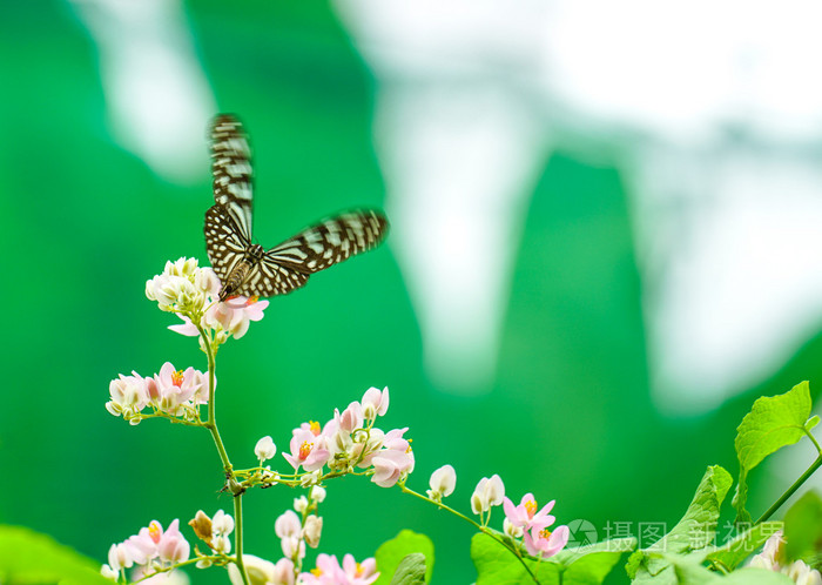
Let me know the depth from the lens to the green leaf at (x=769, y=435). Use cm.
29.1 cm.

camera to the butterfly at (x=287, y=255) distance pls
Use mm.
386 mm.

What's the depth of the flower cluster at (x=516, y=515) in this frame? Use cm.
28.6 cm.

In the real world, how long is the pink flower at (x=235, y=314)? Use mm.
23 mm.

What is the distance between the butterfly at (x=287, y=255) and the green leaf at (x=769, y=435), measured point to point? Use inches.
8.3 in.

